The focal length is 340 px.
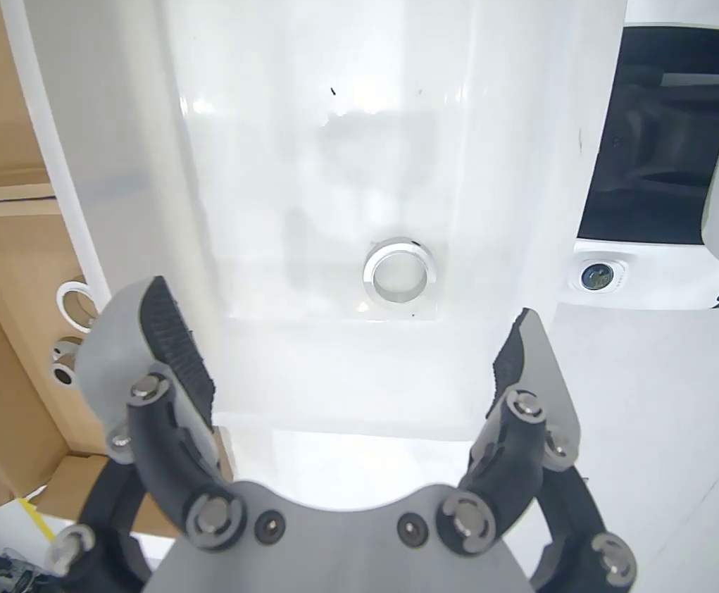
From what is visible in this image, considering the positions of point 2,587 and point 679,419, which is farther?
point 2,587

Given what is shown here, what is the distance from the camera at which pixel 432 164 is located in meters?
0.207

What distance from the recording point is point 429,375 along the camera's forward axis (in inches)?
11.08

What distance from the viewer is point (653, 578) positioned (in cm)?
186.1

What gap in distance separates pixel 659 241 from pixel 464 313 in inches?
19.47

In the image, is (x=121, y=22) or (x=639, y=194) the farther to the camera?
(x=639, y=194)

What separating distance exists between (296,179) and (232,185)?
0.044 meters

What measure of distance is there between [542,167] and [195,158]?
0.218m

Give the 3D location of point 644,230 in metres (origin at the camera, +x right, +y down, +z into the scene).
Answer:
(0.452, -0.105, 0.534)

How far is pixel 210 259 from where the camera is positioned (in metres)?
0.243

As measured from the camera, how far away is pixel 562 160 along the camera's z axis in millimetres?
201

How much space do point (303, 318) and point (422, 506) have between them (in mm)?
208

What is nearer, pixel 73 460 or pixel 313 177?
pixel 313 177

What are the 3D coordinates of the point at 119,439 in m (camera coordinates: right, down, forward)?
(-0.057, 0.034, 0.076)

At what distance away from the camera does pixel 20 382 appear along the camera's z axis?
1.022ft

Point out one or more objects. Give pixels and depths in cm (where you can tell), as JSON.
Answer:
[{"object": "silver metal ring", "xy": [399, 270]}, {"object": "flanged metal hub", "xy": [65, 367], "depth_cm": 27.8}]

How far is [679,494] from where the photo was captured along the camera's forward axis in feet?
4.869

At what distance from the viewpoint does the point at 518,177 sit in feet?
0.680
